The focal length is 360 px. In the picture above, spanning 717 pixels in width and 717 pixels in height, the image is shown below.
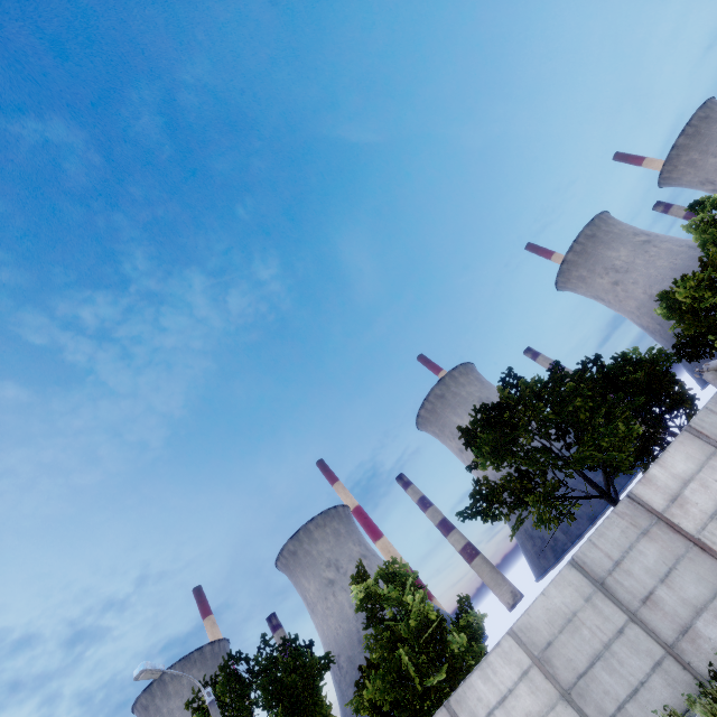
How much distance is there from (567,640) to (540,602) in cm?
105

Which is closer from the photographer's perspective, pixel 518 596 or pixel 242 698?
pixel 242 698

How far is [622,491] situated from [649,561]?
69.2 m

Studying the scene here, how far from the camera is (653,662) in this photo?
9742 mm

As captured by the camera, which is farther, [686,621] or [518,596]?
[518,596]

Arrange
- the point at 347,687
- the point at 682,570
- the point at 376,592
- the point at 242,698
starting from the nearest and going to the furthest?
the point at 682,570 → the point at 376,592 → the point at 242,698 → the point at 347,687

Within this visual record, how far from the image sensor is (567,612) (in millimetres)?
10852

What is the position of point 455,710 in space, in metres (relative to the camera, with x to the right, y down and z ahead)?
(2.93, 10.64, 10.83)

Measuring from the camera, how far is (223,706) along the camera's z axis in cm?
1628

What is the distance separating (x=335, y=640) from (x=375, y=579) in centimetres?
8146

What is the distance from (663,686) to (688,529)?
417cm

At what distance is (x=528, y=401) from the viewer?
14.8 m

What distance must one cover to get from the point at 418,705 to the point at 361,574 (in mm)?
4564

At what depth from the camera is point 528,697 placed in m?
10.4

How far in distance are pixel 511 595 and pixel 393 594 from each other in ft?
273

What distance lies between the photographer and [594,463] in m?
14.0

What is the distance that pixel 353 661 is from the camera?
7388cm

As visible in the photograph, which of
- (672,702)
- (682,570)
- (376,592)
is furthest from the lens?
(376,592)

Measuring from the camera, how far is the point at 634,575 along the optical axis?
10.7 meters

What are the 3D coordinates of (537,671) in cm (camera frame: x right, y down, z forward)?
(525, 920, 1053)

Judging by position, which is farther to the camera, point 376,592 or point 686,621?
point 376,592

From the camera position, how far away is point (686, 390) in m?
16.4

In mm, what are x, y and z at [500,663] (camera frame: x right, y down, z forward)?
(4314, 9294, 10914)
